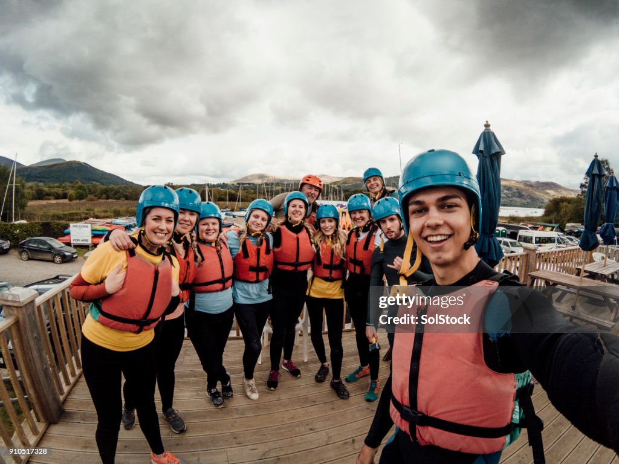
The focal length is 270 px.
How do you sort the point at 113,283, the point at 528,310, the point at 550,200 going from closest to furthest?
the point at 528,310
the point at 113,283
the point at 550,200

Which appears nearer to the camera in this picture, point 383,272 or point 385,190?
point 383,272

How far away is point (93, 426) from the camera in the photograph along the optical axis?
2881mm

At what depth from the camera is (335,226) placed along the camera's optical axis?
3611 mm

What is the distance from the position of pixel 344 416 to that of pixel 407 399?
2.40 meters

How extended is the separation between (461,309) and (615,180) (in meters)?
11.3

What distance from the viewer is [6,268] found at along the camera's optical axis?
22172 mm

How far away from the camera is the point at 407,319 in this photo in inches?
51.8

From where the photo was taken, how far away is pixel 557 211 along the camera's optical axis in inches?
1845

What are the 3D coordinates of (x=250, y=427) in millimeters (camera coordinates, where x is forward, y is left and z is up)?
(2959, 650, -2156)

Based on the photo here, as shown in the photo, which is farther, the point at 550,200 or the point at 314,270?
the point at 550,200

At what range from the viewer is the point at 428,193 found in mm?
1229

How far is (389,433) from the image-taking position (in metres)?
2.81

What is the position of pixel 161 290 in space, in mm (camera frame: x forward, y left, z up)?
(2238, 1238, -486)

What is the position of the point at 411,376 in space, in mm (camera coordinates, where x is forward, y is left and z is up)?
(1189, -454, -639)

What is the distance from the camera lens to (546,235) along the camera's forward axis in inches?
798

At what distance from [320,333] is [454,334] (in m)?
2.78

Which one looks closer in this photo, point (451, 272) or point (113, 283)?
point (451, 272)

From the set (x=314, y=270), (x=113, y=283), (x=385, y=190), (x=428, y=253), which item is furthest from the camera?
(x=385, y=190)

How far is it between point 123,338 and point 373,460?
1988 mm

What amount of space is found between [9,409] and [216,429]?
1793 mm

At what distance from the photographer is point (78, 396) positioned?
3.25 metres

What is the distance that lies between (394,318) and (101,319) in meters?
2.15
